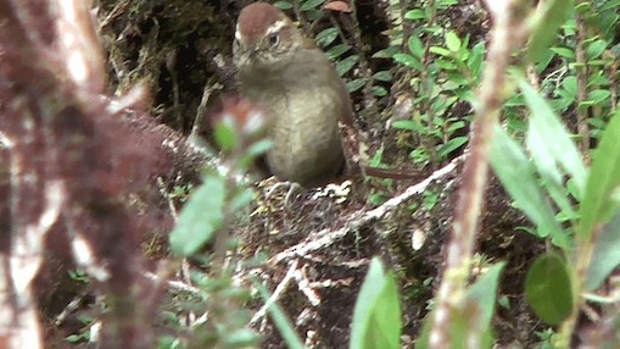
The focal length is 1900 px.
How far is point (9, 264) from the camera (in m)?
0.415
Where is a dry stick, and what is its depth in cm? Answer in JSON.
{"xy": [358, 220], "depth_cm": 76.4}
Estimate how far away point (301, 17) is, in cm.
97.9
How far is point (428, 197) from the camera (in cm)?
75.9
